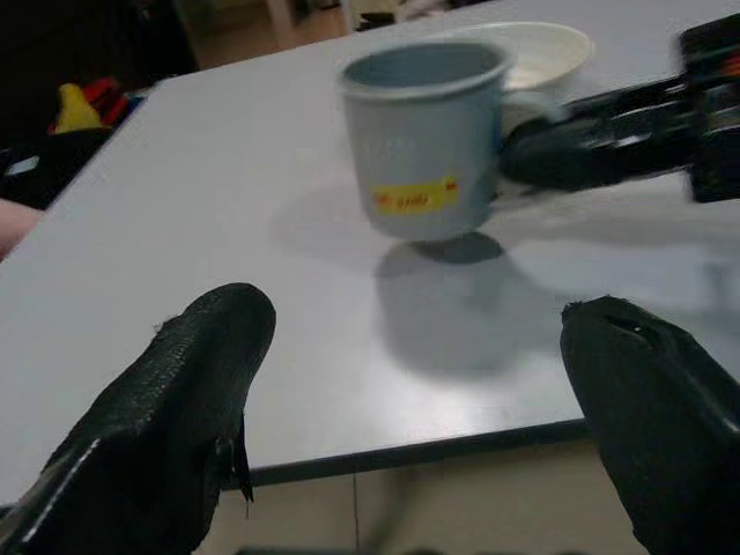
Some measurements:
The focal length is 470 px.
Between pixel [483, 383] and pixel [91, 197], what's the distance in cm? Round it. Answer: 41
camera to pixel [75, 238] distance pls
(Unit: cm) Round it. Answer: 39
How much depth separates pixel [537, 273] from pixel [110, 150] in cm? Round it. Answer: 27
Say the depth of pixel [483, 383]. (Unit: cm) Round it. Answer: 21
